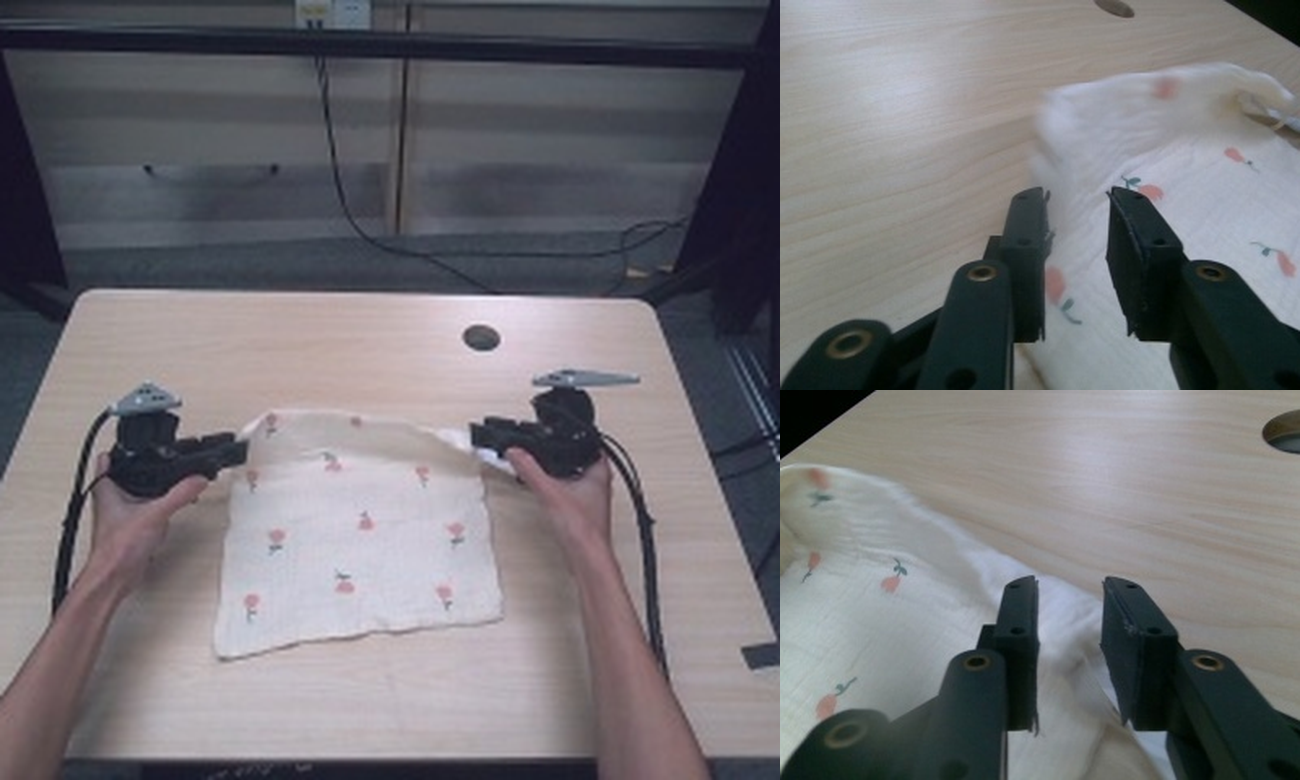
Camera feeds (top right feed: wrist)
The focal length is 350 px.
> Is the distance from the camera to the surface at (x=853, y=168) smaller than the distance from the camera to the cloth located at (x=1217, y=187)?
yes
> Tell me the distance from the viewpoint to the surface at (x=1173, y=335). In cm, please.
I'd estimate 7.3 centimetres.
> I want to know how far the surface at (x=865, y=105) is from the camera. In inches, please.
Estimated at 8.0 inches.
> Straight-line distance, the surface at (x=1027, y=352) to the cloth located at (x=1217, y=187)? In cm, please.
Approximately 16.9 centimetres.
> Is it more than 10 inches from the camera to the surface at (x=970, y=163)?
no
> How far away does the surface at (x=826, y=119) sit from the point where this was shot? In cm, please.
18.8 centimetres from the camera.
